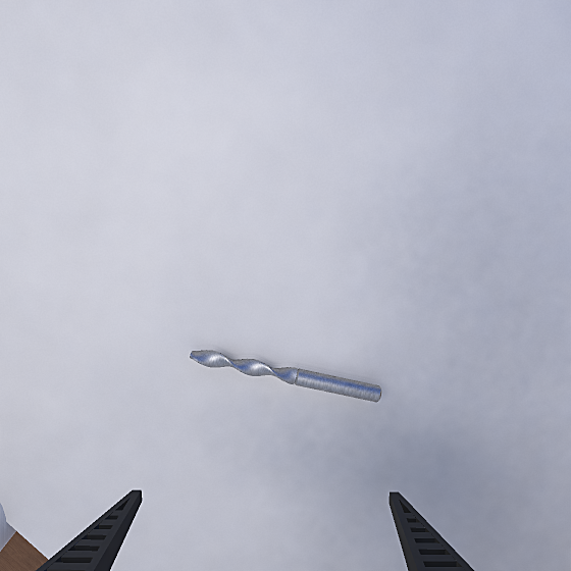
Query: In the eye-in-hand camera, how far vertically is point (384, 44) from the gripper's approach line?
A. down 17.4 cm
B. up 17.4 cm
Result: B
Query: Must the jaws be moved left so they line up with point (71, 495)?
A. Yes
B. No
Result: A
Query: Would point (71, 495) remain out ahead of the end effector after it moves 5 cm forward?
A. No
B. Yes
Result: B
Query: How far left or right should I steer the arm to line up with the drill bit? Measure in centimeters.
Result: right 0.8 cm
Query: aim check on point (472, 407), tolerance 5 cm
A. Yes
B. No
Result: B
Query: If you want to line up with point (384, 44), is it a left or a right move?
A. right
B. left
Result: A
Query: How far must you still advance to be level with the drill bit?
A. 7.1 cm
B. 11.5 cm
C. 4.4 cm
D. 18.5 cm
Result: B
